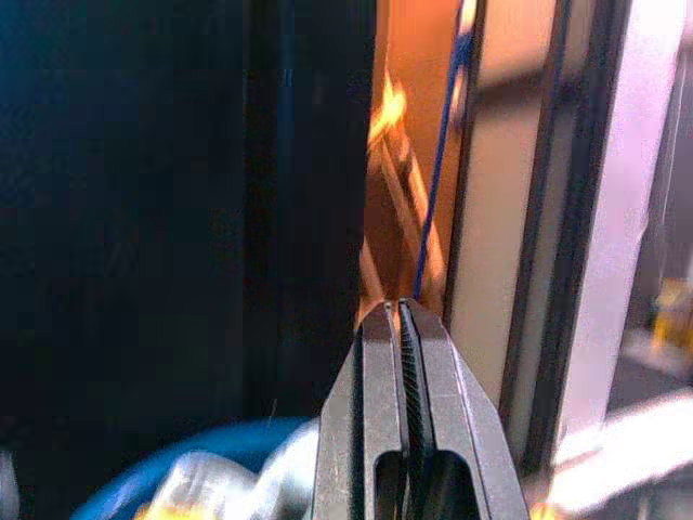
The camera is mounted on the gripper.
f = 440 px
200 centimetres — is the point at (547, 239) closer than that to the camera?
Yes.
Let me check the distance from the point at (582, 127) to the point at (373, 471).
106.7 centimetres.
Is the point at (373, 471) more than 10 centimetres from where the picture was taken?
No.
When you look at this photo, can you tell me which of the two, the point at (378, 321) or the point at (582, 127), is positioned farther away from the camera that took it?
The point at (582, 127).
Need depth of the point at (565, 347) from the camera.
103.0 centimetres.
